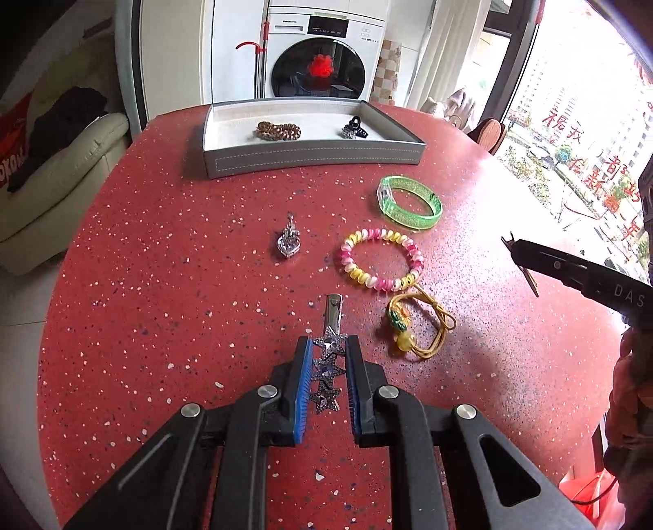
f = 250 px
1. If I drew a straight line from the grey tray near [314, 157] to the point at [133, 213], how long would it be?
8.5in
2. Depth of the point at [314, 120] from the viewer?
14.7in
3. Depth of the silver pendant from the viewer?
7.8in
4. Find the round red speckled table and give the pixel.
[163, 285]
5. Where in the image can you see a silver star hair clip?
[327, 367]
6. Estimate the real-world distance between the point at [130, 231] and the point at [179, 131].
10.4in
